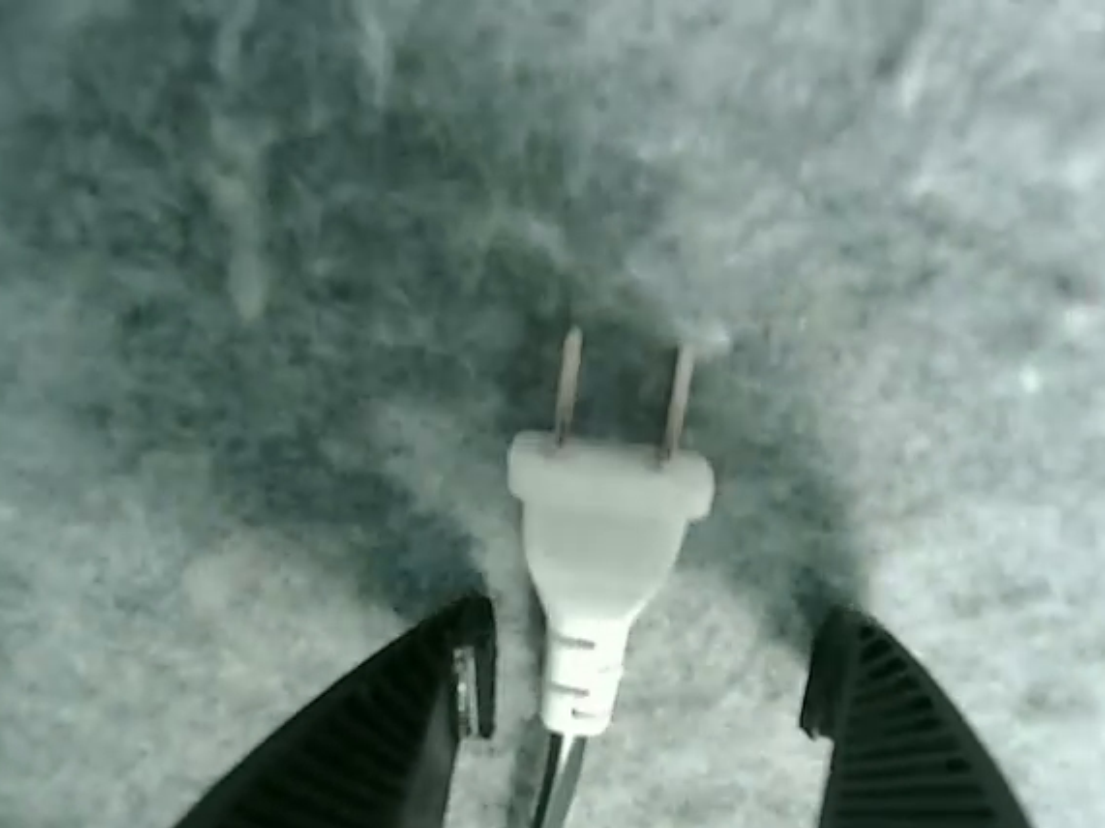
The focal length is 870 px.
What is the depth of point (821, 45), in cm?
9.0
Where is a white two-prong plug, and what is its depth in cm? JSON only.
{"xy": [610, 507], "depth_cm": 10.5}
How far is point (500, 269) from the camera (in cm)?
9.8
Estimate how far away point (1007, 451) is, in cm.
10.6
